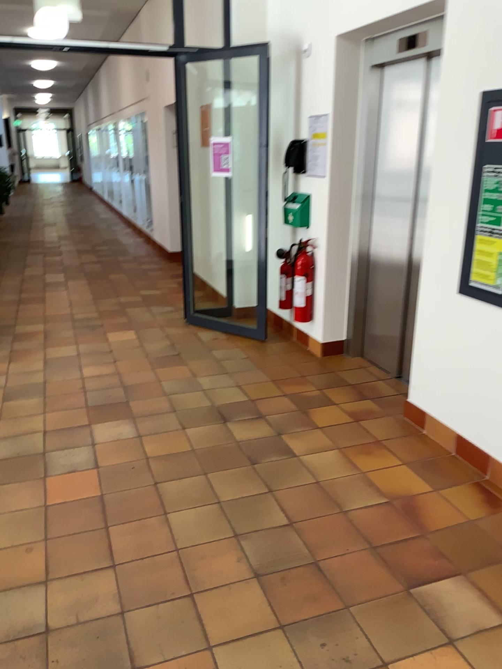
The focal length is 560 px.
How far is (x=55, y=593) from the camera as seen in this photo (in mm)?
2025

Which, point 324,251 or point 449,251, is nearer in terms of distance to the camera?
point 449,251

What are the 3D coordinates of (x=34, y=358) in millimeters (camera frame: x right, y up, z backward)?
(-1641, -235, -4223)

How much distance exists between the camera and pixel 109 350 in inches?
173

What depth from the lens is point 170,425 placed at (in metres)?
3.24

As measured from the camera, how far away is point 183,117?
4.75m

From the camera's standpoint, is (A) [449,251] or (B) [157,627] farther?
(A) [449,251]

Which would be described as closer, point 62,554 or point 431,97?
point 62,554

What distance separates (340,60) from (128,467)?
2.96 meters

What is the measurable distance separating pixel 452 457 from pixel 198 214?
3.00 m

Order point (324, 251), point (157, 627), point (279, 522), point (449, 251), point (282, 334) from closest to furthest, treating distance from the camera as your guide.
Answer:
point (157, 627) → point (279, 522) → point (449, 251) → point (324, 251) → point (282, 334)

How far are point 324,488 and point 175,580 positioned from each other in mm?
871

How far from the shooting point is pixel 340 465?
2.86 meters

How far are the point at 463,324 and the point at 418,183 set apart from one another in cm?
121

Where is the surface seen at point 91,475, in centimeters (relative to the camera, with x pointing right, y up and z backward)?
(-78, -73, -274)

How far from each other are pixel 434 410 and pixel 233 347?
179cm

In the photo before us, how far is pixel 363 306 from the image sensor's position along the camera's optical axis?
4.25 meters

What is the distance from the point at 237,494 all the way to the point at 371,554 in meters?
0.68

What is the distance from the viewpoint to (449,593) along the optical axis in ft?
6.67

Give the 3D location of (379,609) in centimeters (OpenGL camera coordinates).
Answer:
(46, -99, -196)

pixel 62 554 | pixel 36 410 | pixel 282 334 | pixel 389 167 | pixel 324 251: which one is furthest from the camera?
pixel 282 334

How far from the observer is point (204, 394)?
365cm

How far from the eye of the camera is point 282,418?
335 cm
